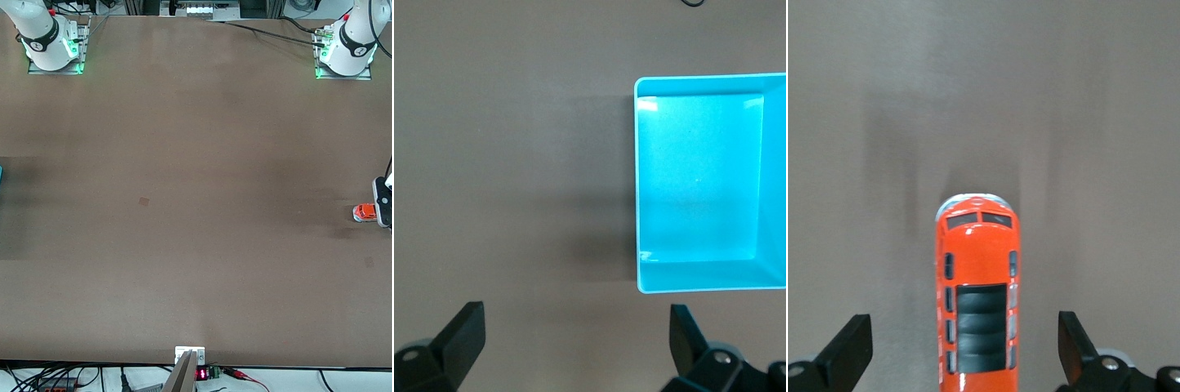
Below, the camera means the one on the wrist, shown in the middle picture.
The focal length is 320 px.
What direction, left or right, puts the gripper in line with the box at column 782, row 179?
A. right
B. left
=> A
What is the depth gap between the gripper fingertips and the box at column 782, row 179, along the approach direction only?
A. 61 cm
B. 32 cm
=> B
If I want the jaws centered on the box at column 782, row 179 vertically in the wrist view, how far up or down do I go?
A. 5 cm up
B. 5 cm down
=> A
